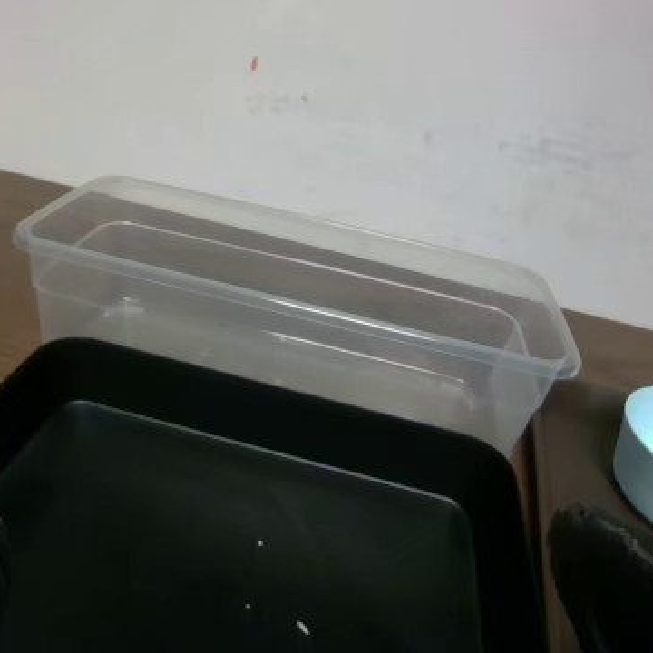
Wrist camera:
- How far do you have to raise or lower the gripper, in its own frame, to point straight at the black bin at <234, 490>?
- Down by 15.1 cm
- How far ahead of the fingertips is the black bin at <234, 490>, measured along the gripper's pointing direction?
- Approximately 18.1 cm
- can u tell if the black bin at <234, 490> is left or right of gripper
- Left
